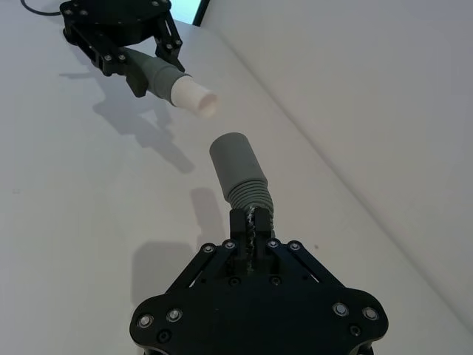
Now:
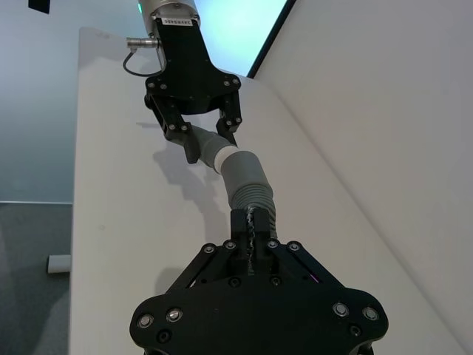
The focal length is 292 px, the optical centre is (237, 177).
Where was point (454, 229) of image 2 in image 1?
[408, 162]
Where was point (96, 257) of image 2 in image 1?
[23, 220]
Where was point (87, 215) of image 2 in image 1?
[7, 175]
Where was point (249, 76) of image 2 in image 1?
[195, 24]
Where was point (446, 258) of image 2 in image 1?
[402, 191]
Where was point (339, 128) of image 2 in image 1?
[294, 72]
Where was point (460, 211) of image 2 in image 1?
[414, 143]
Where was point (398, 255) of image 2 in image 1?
[358, 194]
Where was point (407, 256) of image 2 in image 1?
[366, 194]
